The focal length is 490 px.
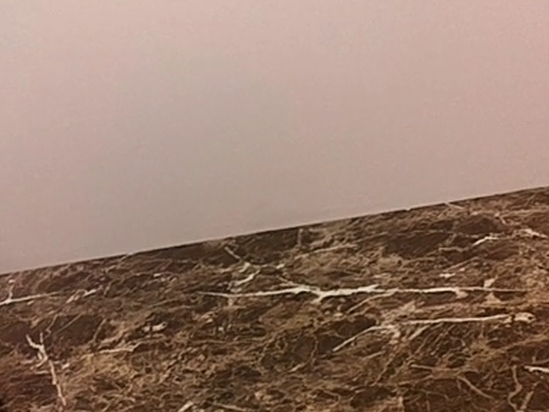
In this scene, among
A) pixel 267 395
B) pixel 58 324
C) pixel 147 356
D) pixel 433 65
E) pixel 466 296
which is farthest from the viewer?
pixel 58 324

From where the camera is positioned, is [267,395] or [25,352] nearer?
[267,395]

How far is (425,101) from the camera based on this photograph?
0.520 meters

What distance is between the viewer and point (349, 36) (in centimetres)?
50.4

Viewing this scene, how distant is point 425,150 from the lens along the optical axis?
544 millimetres

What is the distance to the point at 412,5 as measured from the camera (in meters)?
0.476

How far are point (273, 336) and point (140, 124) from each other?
1.042 ft

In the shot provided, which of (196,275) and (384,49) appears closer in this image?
(384,49)

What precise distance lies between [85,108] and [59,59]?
0.073 meters

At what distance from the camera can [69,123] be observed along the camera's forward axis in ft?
1.991

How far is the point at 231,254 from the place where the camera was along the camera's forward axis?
58.6 cm

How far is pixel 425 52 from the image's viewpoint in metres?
0.496

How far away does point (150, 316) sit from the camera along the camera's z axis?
1.672 ft

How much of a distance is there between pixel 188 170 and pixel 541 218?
417 millimetres

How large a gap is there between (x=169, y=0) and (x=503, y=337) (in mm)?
478

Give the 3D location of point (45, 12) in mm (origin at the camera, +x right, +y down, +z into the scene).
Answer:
(-286, -246, 544)

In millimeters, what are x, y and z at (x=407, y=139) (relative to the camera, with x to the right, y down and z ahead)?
(149, -77, 542)

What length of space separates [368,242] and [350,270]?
0.053m

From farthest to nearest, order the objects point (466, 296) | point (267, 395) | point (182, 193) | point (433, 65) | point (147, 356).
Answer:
point (182, 193)
point (433, 65)
point (147, 356)
point (466, 296)
point (267, 395)

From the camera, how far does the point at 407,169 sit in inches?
21.99

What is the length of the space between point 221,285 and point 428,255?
0.222m

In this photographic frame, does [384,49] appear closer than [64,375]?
No

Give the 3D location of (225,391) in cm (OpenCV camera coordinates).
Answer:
(-4.0, 15.0, 38.2)
